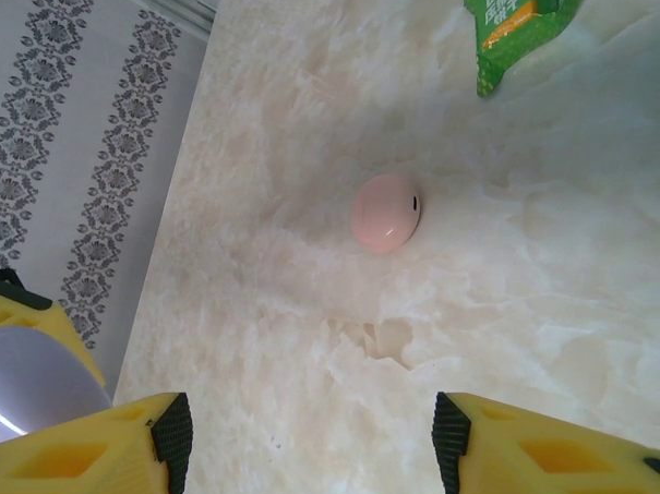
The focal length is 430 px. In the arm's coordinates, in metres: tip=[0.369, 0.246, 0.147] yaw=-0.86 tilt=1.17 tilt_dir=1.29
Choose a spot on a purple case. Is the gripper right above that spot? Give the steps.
Purple case: pixel (16, 384)
Going straight down, the gripper lands at: (580, 425)
Error right in the image ≈ -0.034 m
Error up in the image ≈ 0.007 m
Image right, in the arm's axes = (cos(yaw), sin(yaw)) = (cos(-0.86), sin(-0.86)) = (0.652, -0.758)
Image up, in the arm's axes = (-sin(yaw), cos(yaw)) = (0.758, 0.652)
Move = error right × image right + error up × image up = -0.034 × (0.652, -0.758) + 0.007 × (0.758, 0.652) = (-0.017, 0.030) m
Goal = tip + move = (0.369, 0.246) + (-0.017, 0.030) = (0.352, 0.276) m
Length of the move = √((-0.017)² + 0.030²) = 0.034 m
Lined up (within 0.02 m)? 0.034 ≥ 0.02, so no
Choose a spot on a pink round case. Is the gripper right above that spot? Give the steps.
Pink round case: pixel (386, 212)
Going straight down, the gripper lands at: (580, 425)
Error right in the image ≈ -0.069 m
Error up in the image ≈ 0.121 m
Image right, in the arm's axes = (cos(yaw), sin(yaw)) = (cos(-0.86), sin(-0.86)) = (0.652, -0.758)
Image up, in the arm's axes = (-sin(yaw), cos(yaw)) = (0.758, 0.652)
Move = error right × image right + error up × image up = -0.069 × (0.652, -0.758) + 0.121 × (0.758, 0.652) = (0.047, 0.131) m
Goal = tip + move = (0.369, 0.246) + (0.047, 0.131) = (0.416, 0.377) m
Length of the move = √(0.047² + 0.131²) = 0.139 m
Lined up (within 0.02 m)? 0.139 ≥ 0.02, so no
